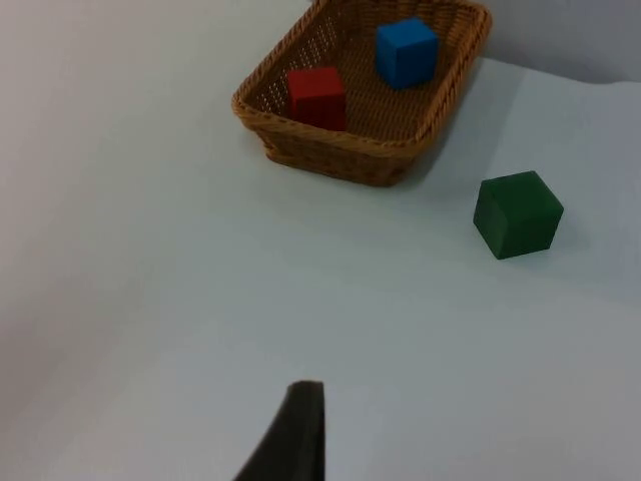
<question>The point at column 338, row 355 nearer to the lens than the point at column 625, row 178?</question>
<answer>Yes.</answer>
<question>The point at column 55, row 429 nearer to the lens than the point at column 598, row 151?</question>
<answer>Yes.</answer>
<question>How far does the point at column 276, row 217 lie from the point of view of this shot?</question>
<answer>22.1 in.</answer>
<question>Depth estimate for the point at column 275, row 305, please.</question>
<answer>19.4 in.</answer>
<question>How much distance separates the camera from the point at column 291, row 272?</question>
<answer>20.3 in.</answer>
<question>Say how far the point at column 275, row 305 is from the point at column 55, row 429.</question>
<answer>7.1 in.</answer>
